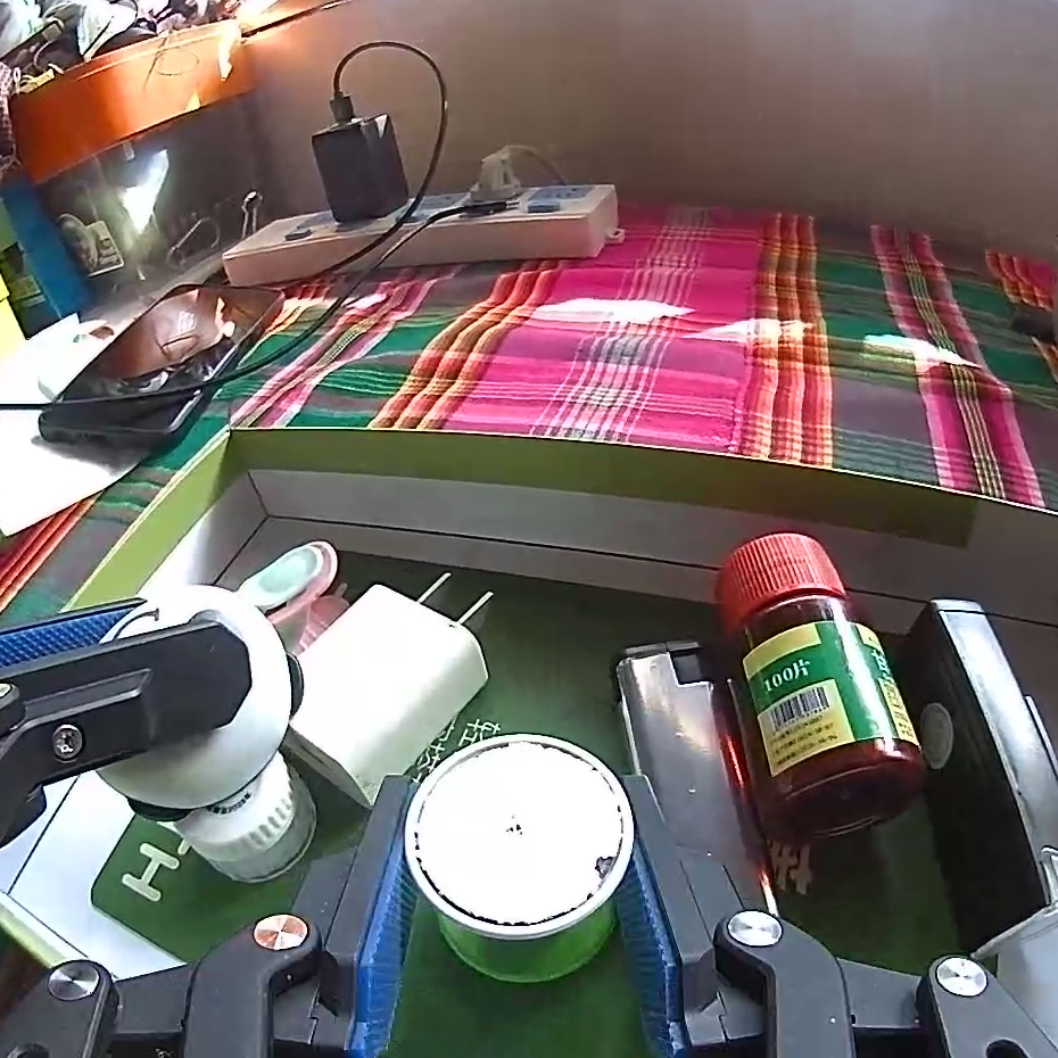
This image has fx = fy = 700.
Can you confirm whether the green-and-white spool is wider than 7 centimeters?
no
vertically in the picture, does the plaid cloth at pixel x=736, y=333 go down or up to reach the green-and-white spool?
down
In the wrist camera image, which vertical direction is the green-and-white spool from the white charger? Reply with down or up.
down
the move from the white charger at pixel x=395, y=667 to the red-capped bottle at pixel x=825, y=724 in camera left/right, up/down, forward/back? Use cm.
right 7.4 centimeters, down 0.7 centimeters, back 3.6 centimeters
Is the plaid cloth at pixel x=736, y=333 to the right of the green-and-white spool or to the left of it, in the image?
right
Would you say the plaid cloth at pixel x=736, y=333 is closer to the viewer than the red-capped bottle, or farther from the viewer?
farther
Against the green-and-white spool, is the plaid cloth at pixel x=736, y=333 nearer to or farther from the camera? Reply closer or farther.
farther
